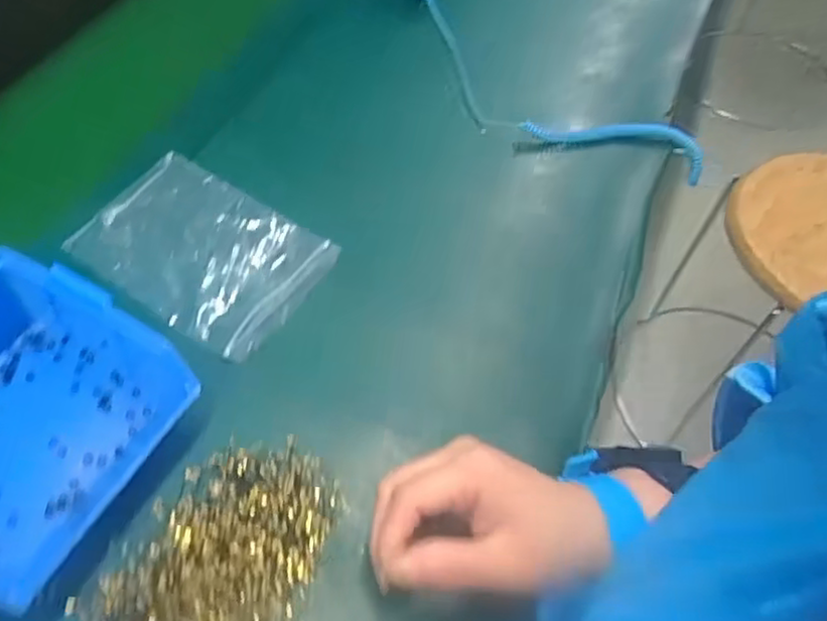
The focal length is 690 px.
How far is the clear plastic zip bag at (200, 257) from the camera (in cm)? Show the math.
Edges: (118, 195), (291, 315)
True size ≈ 13.5 cm
Size in the image = √((291 − 118)² + (315 − 195)²) = 211 px
Depth = focal length × true size ÷ size in the image = 690 × 13.5 ÷ 211 = 44.1 cm
